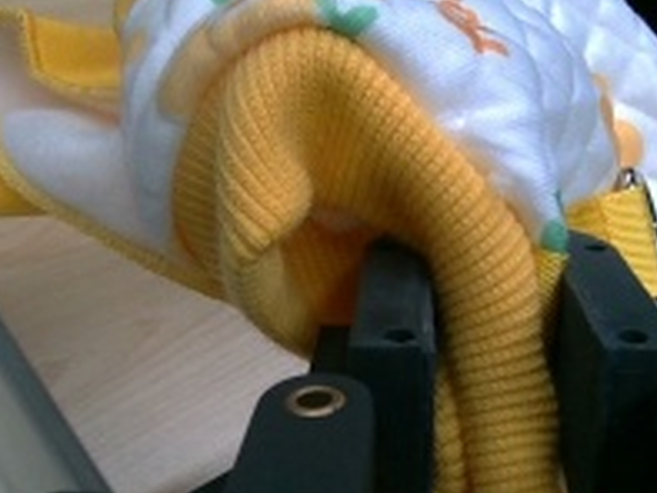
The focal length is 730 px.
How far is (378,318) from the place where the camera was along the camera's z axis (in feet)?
0.259

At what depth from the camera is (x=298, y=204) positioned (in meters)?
0.090

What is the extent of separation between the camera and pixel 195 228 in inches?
4.06

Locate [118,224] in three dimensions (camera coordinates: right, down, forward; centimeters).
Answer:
(-3.2, -0.3, 11.6)

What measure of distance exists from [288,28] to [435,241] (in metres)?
0.031

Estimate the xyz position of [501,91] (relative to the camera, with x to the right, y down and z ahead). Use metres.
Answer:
(0.021, -0.019, 0.086)

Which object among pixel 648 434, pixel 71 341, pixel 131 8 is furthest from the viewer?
pixel 71 341

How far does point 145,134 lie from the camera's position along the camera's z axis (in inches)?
3.99

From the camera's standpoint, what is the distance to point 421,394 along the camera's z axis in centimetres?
7.4

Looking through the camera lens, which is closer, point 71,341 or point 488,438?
point 488,438

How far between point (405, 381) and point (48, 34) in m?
0.096

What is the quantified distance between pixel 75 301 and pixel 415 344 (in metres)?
0.239

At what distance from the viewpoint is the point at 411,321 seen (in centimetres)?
7.8

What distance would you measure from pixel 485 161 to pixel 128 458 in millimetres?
203

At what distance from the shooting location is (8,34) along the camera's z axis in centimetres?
13.0

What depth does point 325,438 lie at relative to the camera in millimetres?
65
